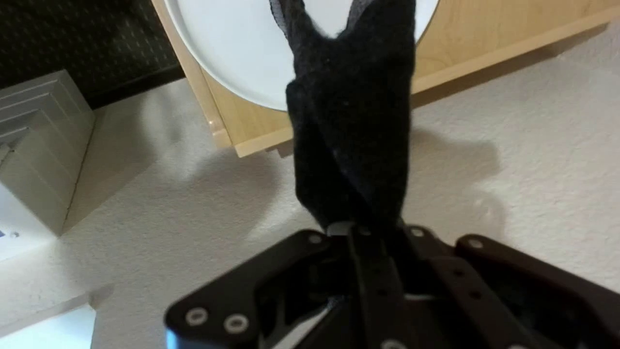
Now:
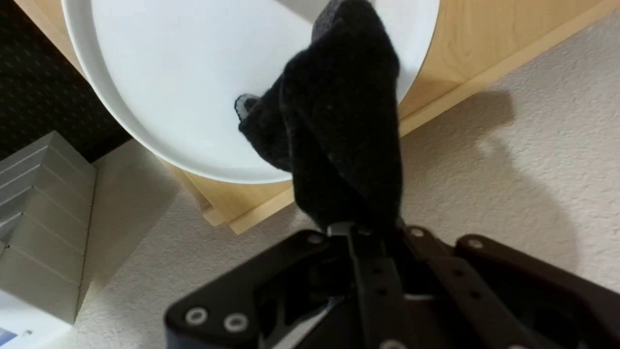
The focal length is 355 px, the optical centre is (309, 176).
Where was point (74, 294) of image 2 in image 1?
[63, 213]
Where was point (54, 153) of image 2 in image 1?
[62, 89]
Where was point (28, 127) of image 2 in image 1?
[35, 65]
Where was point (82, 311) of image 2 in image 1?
[69, 227]
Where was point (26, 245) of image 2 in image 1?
[29, 155]
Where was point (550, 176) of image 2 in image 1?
[511, 159]
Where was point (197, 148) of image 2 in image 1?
[227, 62]
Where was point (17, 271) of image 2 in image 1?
[18, 174]
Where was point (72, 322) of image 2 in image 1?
[59, 234]
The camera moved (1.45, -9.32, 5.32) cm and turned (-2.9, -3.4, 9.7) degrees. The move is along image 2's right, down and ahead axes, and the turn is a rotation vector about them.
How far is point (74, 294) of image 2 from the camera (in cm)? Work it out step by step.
Same point in image 1: (63, 213)
Lens distortion: small
With the camera's turn undone = (63, 213) rotated by (2.9, 3.4, -9.7) degrees = (102, 231)
Shift in y = 231 − 294 = -63 px
Pixels from centre = 231 − 176 = 55 px
Depth = (focal length × move down − pixels from centre × move ahead) ÷ shift = (355 × (-9.32) − 55 × 5.32) ÷ (-63) = (-3308.6 − 292.6) ÷ (-63) = -3601.2 ÷ (-63) = 57.2 cm
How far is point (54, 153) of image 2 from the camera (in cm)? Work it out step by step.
Same point in image 1: (62, 89)
Lens distortion: small
With the camera's turn undone = (62, 89) rotated by (2.9, 3.4, -9.7) degrees = (78, 114)
Shift in y = 114 − 153 = -39 px
Pixels from centre = 114 − 176 = -62 px
Depth = (focal length × move down − pixels from centre × move ahead) ÷ shift = (355 × (-9.32) − (-62) × 5.32) ÷ (-39) = (-3308.6 − (-329.84)) ÷ (-39) = -2978.76 ÷ (-39) = 76.4 cm
